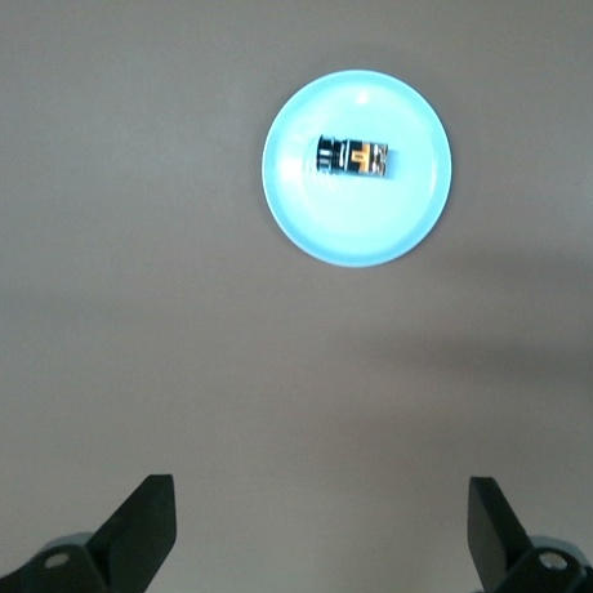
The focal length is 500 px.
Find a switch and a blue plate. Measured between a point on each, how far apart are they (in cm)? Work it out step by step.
Switch: at (352, 155), depth ≈ 46.8 cm
Blue plate: at (362, 231), depth ≈ 51.2 cm
Offset in the image plane ≈ 6.5 cm
Depth offset = 51.2 − 46.8 = 4.4 cm
Total distance = √(offset in the image plane² + depth offset²) = √(6.5² + 4.4²) = 7.8 cm
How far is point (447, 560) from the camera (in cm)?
59.8
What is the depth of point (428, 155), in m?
0.49
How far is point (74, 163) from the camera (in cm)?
51.4
